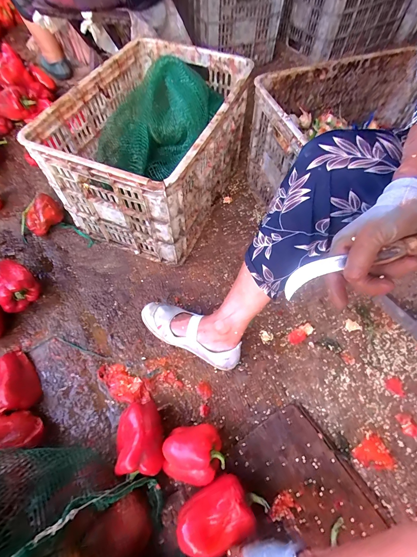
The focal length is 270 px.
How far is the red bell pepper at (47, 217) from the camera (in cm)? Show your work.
Opposite edges: (27, 227), (58, 202)
Physical size: about 11.2 cm
Size in the image = sqrt((58 - 27)^2 + (227 - 202)^2) = 40 px
Distance from the camera = focal length * physical size / size in the image = 270 * 11.2 / 40 = 75.6 cm
